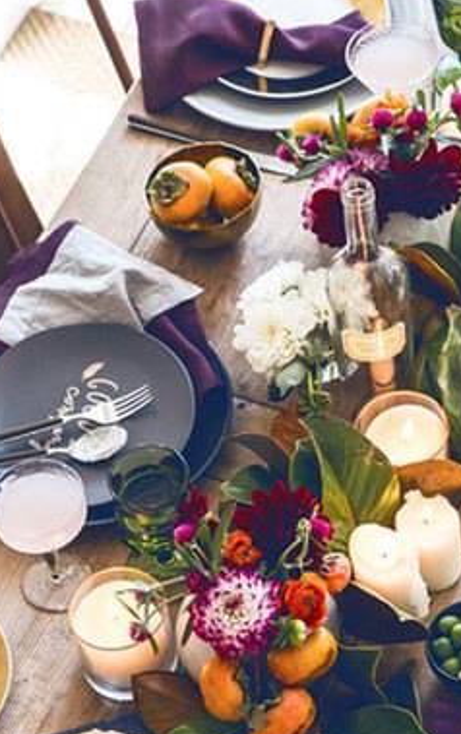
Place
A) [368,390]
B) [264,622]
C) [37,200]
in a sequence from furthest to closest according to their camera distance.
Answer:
[37,200]
[368,390]
[264,622]

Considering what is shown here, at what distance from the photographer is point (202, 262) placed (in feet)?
7.47

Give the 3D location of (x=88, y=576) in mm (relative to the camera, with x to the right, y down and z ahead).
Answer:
(-150, 220, 1983)

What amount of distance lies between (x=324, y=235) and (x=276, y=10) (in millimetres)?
607

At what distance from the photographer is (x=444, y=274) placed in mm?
2054

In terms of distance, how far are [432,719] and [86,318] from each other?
2.22ft

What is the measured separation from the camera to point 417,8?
2469mm

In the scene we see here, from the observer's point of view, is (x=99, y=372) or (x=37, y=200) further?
(x=37, y=200)

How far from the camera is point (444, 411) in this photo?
6.47ft

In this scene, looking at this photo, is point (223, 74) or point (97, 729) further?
point (223, 74)

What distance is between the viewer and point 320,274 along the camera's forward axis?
6.67 feet

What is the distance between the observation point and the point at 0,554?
2034 mm

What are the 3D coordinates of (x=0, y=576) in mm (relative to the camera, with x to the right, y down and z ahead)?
(-246, 223, 2014)

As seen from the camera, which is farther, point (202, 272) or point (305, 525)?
point (202, 272)

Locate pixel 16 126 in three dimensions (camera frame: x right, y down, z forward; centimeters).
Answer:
(-42, -47, 380)

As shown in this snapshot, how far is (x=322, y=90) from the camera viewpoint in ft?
7.88

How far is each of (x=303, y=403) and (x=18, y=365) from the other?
351 mm

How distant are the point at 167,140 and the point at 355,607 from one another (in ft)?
2.77

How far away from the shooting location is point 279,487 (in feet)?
5.54

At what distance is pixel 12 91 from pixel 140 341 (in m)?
1.81

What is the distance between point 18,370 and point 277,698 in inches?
24.1

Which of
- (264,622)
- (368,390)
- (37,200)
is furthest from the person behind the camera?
(37,200)

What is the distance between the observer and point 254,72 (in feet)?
7.99
